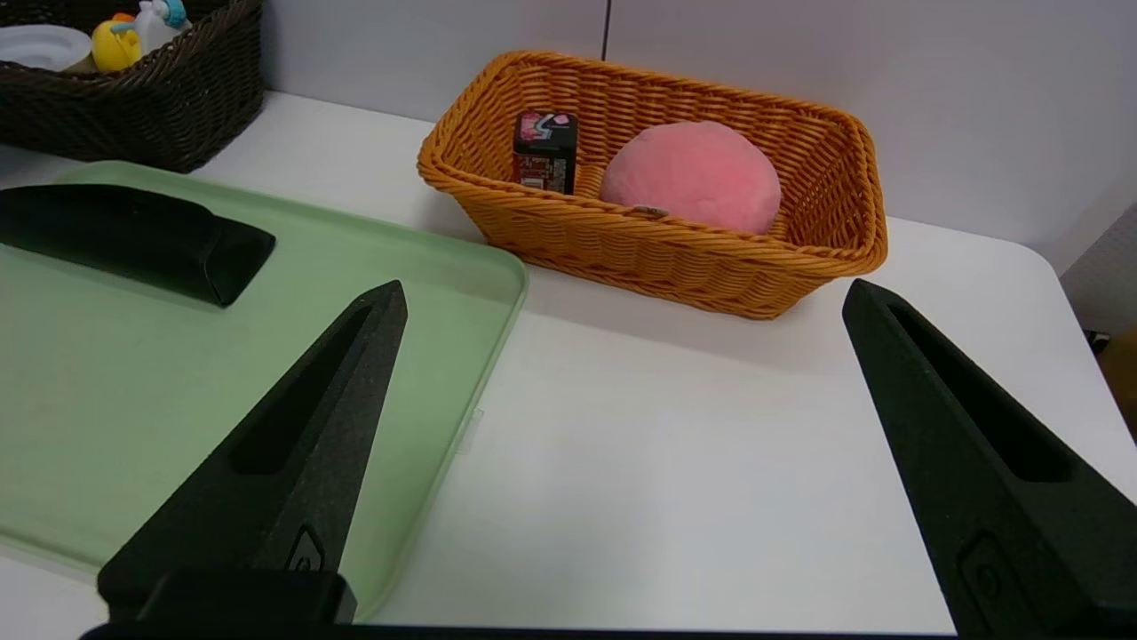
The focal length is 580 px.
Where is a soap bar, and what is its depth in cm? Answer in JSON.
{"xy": [543, 132], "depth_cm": 37.2}
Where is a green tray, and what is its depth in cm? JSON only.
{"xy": [139, 367], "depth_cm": 34.1}
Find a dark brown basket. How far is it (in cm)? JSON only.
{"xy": [155, 114], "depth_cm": 42.0}
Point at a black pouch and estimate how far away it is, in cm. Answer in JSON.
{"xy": [139, 234], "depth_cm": 36.8}
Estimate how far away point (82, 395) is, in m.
0.327
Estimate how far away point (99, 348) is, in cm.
34.9
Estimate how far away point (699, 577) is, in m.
0.284
